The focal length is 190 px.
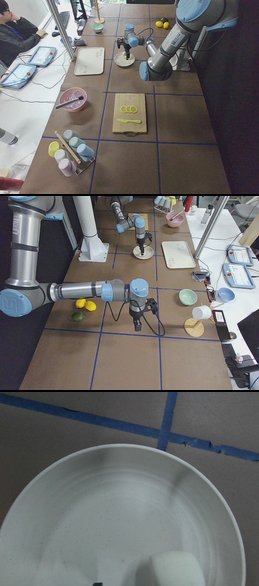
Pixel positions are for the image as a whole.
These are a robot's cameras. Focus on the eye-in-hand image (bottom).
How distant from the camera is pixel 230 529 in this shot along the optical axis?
16.0 centimetres

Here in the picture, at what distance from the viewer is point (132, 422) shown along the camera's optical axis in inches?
7.37

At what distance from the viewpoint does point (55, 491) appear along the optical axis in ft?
0.544

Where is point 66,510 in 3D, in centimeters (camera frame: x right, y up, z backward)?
(-5.7, -1.9, -17.2)

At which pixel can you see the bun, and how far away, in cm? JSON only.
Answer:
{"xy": [176, 570], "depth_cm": 15.9}

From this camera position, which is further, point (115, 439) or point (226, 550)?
point (115, 439)

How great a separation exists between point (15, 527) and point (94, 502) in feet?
0.224

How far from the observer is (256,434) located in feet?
0.632

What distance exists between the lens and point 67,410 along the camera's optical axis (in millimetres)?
185

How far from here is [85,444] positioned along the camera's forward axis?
0.183m

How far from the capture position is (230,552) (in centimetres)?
16.2

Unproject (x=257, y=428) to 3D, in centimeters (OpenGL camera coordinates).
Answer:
(13.2, 6.3, -19.3)

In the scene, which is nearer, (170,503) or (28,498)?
(28,498)

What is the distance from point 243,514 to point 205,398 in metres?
0.124

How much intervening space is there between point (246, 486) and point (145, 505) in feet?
0.344

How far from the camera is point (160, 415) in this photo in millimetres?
189
